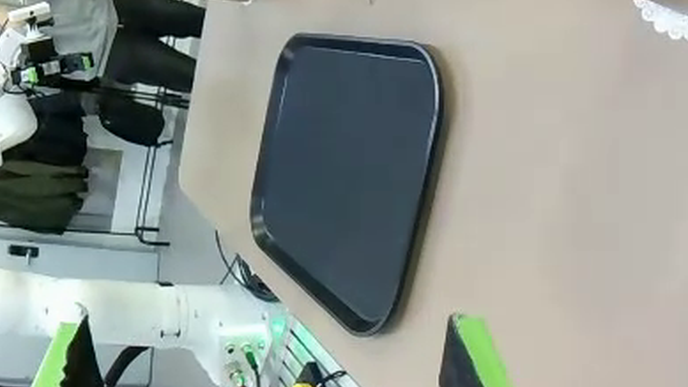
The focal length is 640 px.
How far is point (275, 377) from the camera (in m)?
1.035
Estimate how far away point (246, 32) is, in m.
0.951
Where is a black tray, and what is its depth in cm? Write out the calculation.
Location: (354, 110)
Edges: (320, 301), (369, 39)
Apparent span = √((369 - 320)² + (301 - 39)²) = 267 px
Real span ≈ 26.5 cm
Distance from the camera = focal length × real span / apparent span = 640 × 26.5 / 267 = 63.5 cm
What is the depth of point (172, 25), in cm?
254.7
